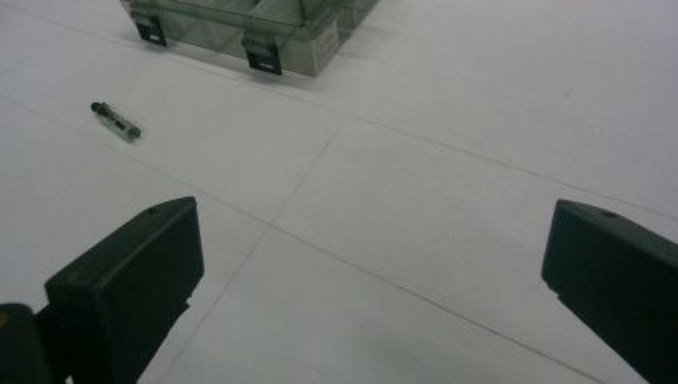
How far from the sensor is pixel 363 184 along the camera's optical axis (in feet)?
0.670

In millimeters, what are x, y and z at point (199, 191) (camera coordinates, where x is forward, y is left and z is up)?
(213, 85, 0)

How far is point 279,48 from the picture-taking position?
0.243m

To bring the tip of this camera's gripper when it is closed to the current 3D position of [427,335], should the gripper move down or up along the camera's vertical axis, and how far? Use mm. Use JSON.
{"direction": "down", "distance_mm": 58}

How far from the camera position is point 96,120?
0.257m

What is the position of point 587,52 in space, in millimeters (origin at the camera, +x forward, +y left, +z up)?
(249, -180, 101)

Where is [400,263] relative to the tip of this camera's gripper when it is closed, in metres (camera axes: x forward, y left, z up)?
(0.064, -0.023, -0.030)

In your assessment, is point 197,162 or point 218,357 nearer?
point 218,357

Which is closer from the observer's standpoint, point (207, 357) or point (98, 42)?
point (207, 357)

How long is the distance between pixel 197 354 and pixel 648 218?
0.234 m

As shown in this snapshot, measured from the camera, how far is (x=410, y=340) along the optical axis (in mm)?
156

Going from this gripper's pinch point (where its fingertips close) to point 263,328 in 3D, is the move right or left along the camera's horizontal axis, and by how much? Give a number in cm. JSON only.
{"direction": "left", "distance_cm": 4.5}

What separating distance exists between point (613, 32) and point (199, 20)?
0.312 meters

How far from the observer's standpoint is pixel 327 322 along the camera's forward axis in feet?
0.538

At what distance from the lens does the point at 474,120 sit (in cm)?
22.3

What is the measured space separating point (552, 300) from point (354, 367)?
3.80 inches

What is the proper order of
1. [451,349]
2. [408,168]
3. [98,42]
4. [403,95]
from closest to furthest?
[451,349], [408,168], [403,95], [98,42]

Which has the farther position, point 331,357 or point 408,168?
point 408,168

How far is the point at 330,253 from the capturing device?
183 mm

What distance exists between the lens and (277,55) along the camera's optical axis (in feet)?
0.802

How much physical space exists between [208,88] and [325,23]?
0.102 m

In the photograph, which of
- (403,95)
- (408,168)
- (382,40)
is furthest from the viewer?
(382,40)

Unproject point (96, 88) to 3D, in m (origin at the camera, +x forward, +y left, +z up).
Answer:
(0.279, 0.195, 0.083)

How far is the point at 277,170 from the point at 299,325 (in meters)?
0.094

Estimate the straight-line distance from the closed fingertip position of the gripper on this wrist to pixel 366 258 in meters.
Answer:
0.073

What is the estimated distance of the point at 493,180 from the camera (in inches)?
7.79

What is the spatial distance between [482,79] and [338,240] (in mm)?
156
